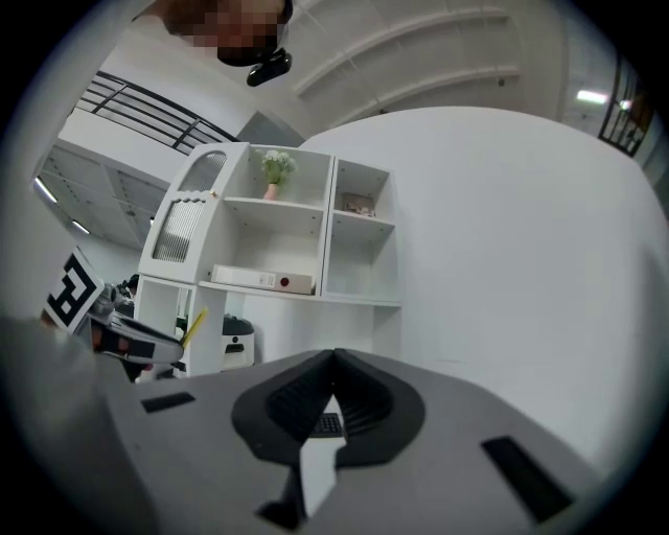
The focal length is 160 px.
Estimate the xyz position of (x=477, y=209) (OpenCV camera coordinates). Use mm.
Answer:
(690, -286, 584)

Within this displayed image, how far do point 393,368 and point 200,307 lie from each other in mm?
597

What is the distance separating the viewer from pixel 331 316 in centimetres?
95.8

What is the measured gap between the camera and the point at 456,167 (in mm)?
681

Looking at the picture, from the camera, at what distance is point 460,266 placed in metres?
0.590

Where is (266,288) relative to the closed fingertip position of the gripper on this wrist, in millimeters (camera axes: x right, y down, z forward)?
(-199, 9, 341)

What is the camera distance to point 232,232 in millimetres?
610

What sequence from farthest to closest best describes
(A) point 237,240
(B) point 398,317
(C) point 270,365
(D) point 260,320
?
1. (D) point 260,320
2. (A) point 237,240
3. (B) point 398,317
4. (C) point 270,365

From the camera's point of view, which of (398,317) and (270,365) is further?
(398,317)

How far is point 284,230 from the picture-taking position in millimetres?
714

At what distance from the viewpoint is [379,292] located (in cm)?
67.0

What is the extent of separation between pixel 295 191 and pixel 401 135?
1015 millimetres

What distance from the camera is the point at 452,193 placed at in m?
0.675

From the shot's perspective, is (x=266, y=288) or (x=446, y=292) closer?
(x=266, y=288)

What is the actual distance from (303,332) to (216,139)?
9.715 ft

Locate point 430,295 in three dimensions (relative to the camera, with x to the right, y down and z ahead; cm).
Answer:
(43.1, 12.2, 64.5)

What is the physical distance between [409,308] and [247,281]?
68.0 cm

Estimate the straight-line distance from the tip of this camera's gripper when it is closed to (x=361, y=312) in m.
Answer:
0.774

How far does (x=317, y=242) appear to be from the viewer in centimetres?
76.8

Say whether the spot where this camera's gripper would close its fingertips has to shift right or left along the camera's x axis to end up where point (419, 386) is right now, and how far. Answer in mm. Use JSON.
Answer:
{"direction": "right", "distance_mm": 45}

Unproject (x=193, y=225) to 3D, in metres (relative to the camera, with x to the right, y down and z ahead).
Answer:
(-0.494, -0.152, 0.434)

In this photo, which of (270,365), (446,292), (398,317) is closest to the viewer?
(270,365)

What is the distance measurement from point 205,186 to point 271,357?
1342mm

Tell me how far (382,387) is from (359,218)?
574 mm

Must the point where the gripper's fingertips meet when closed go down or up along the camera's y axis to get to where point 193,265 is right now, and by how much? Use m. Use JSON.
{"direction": "up", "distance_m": 0.061}

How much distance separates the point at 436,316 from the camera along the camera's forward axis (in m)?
0.606

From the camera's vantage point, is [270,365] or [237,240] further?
[237,240]
